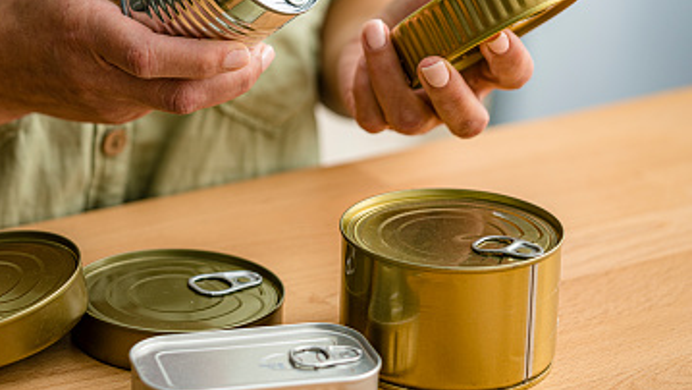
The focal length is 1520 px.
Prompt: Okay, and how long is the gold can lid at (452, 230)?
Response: 100 millimetres

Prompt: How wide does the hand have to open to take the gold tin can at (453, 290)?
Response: 97 millimetres

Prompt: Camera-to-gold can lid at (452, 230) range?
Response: 685 millimetres

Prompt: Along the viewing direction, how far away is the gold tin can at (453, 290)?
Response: 638 millimetres

